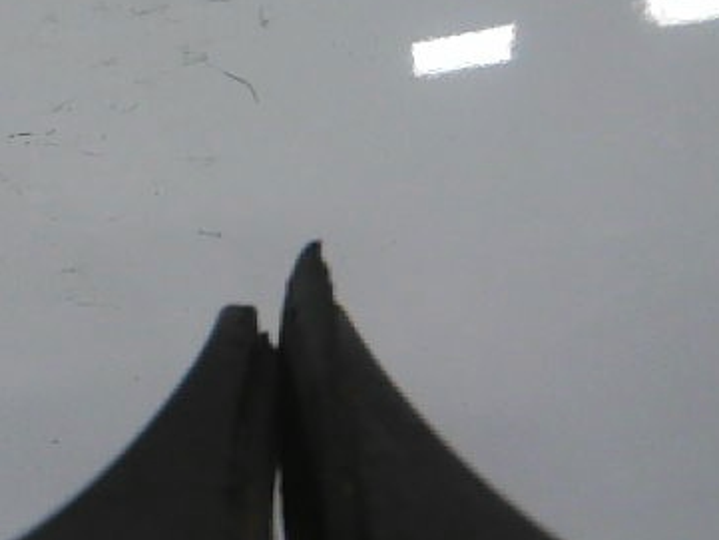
Q: The point at <48, 427> is how far from the point at <122, 68>?
1. 0.120 metres
2. 0.215 metres
A: 1
Q: Determine the distance from the point at <293, 136> to the point at <2, 188>.
1. 0.098 metres
2. 0.590 metres
3. 0.324 metres
4. 0.178 metres
A: 1
Q: Along the viewing direction, how far away is the point at <48, 427>?
1. 0.322 metres
2. 0.791 metres
3. 0.505 metres
A: 1
Q: Is the point at <293, 136> at less than 0.7 metres from the camera?
1. Yes
2. No
A: 1
Q: Find the distance between the point at <122, 68> and the camera.
1. 0.172 metres
2. 0.310 metres
A: 2
Q: Find the distance between the point at <22, 343> and the camera.
1. 0.687 metres
2. 0.319 metres
A: 2
Q: Check whether the distance from the camera to the point at <44, 311> is below 0.2 metres.
1. No
2. Yes
A: 1
